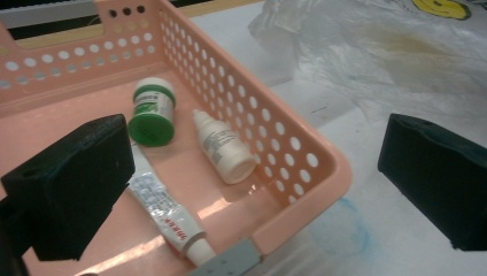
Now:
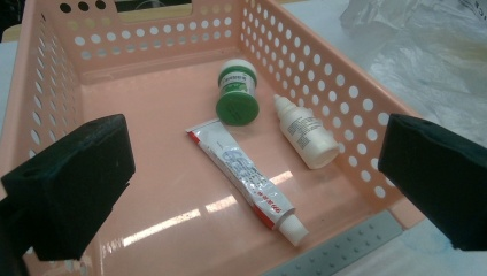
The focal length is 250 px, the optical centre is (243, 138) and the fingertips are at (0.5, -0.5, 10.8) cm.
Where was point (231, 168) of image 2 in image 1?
[138, 197]
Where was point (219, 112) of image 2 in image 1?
[133, 135]
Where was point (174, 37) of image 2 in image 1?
[89, 59]
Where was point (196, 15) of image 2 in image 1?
[110, 34]
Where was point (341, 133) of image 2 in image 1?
[254, 144]
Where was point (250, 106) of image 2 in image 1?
[164, 126]
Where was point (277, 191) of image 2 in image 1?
[185, 215]
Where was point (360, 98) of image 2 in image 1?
[259, 108]
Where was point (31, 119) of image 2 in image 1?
out of view
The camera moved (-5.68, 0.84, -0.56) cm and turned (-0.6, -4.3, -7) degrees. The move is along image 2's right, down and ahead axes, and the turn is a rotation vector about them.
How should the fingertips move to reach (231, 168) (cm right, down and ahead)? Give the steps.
Same point in image 1: (138, 197)
Lens distortion: small
Corrected for the turn = (138, 197) rotated by (0.6, 4.3, 7) degrees = (154, 181)
Shift in x = 154 − 231 = -77 px
Pixels from centre = 154 − 243 = -89 px
Depth = (focal length × move right − pixels from centre × move ahead) ÷ shift = (250 × (-5.68) − (-89) × (-0.56)) ÷ (-77) = (-1420 − 49.84) ÷ (-77) = -1469.84 ÷ (-77) = 19.1 cm
Right of the camera = (x − centre x) × depth ÷ focal length = (231 − 243) × 19.1 ÷ 250 = -0.9 cm
Down from the camera = (y − centre y) × depth ÷ focal length = (168 − 138) × 19.1 ÷ 250 = 2.3 cm
Offset = (right, down, depth) − fingertips = (-0.9, 2.3, 19.1) − (0.5, -0.5, 10.8) = (-1.4, 2.8, 8.3) cm
Between the fingers? no
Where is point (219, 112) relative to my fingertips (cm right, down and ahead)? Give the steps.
Same point in image 1: (133, 135)
Lens distortion: small
Corrected for the turn = (133, 135) rotated by (0.6, 4.3, 7) degrees = (156, 121)
Shift in x = 156 − 219 = -63 px
Pixels from centre = 156 − 243 = -87 px
Depth = (focal length × move right − pixels from centre × move ahead) ÷ shift = (250 × (-5.68) − (-87) × (-0.56)) ÷ (-63) = (-1420 − 48.72) ÷ (-63) = -1468.72 ÷ (-63) = 23.3 cm
Right of the camera = (x − centre x) × depth ÷ focal length = (219 − 243) × 23.3 ÷ 250 = -2.2 cm
Down from the camera = (y − centre y) × depth ÷ focal length = (112 − 138) × 23.3 ÷ 250 = -2.4 cm
Offset = (right, down, depth) − fingertips = (-2.2, -2.4, 23.3) − (0.5, -0.5, 10.8) = (-2.7, -1.9, 12.5) cm
Between the fingers? no
